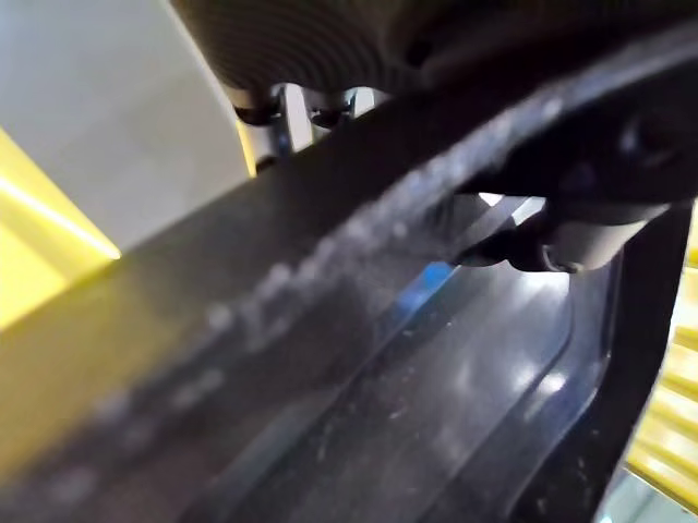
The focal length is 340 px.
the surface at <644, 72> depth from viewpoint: 52 millimeters.
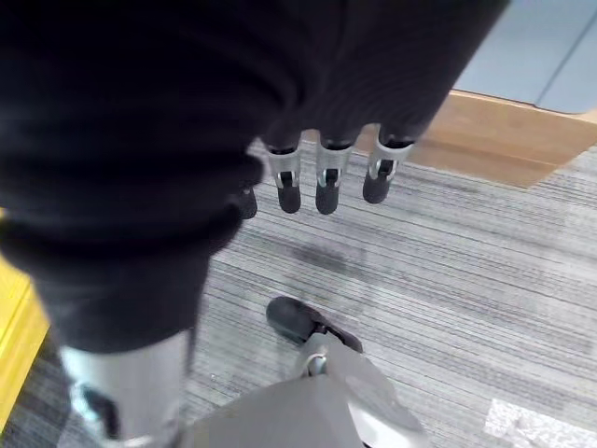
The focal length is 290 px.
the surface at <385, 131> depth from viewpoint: 105 millimeters.
